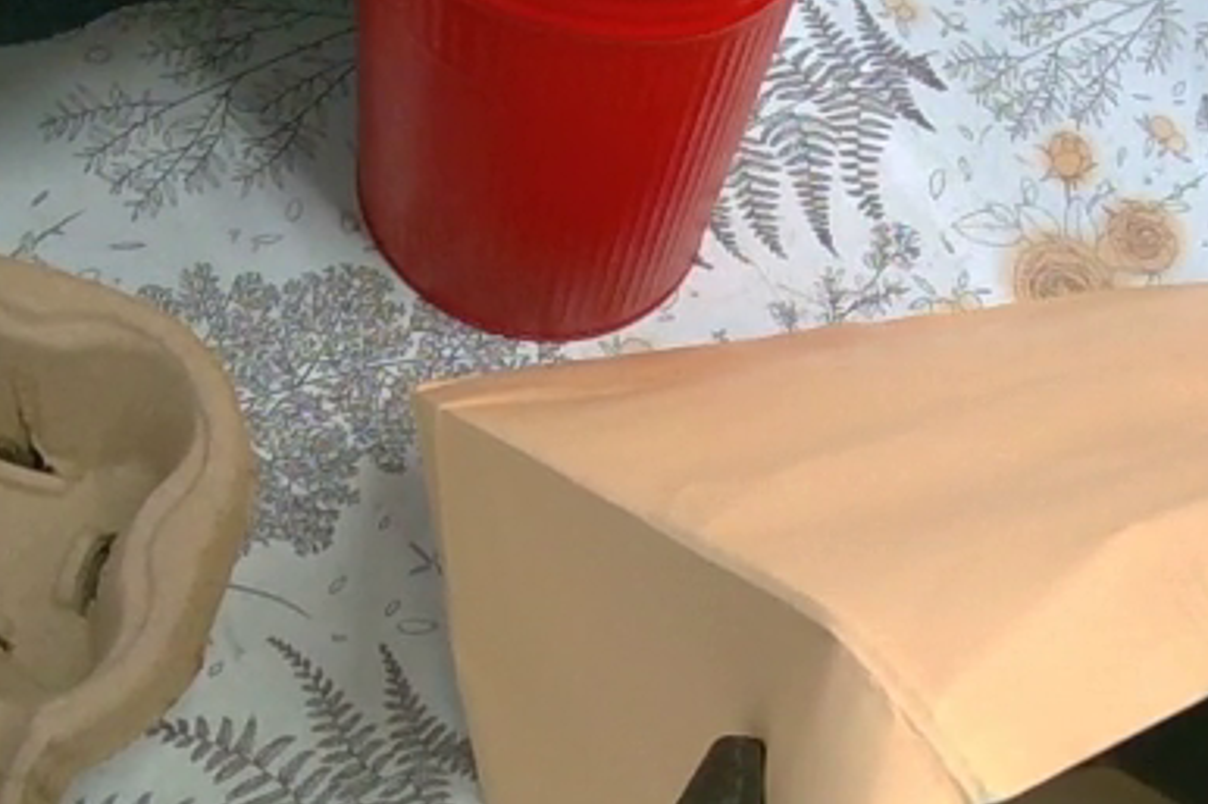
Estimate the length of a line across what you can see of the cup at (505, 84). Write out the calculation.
Physical size ≈ 10.0 cm
Edge pixels: (361, 68), (752, 113)
Size in the image = √((752 - 361)² + (113 - 68)²) = 394 px
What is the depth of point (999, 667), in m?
0.110
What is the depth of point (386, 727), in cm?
35.1
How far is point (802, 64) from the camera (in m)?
0.460
